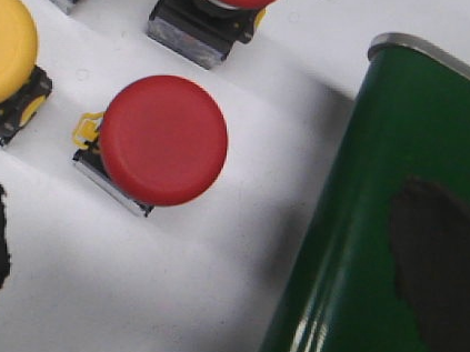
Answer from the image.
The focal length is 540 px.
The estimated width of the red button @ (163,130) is 38 mm.
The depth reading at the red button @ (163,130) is 158 mm.
